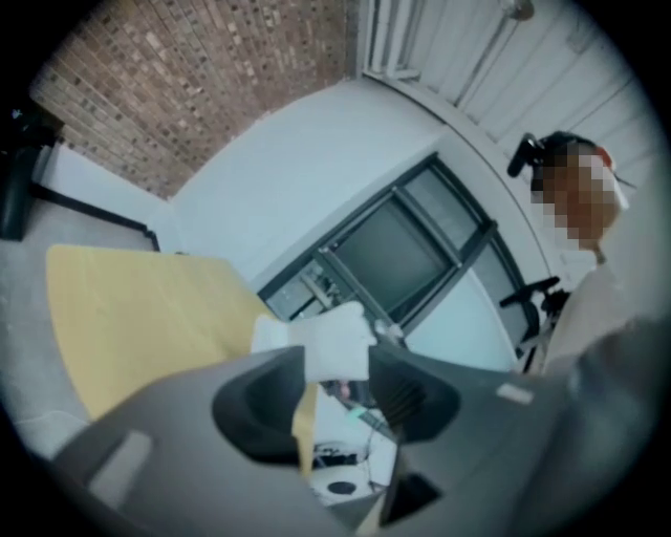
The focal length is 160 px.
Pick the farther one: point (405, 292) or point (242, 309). Point (405, 292) is further away.
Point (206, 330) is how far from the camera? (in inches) 13.2 in from the camera.
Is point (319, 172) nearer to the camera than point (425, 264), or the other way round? Point (319, 172).
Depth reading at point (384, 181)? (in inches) I'd say 43.3 in.
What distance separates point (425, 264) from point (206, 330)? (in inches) They're about 63.1 in apart.
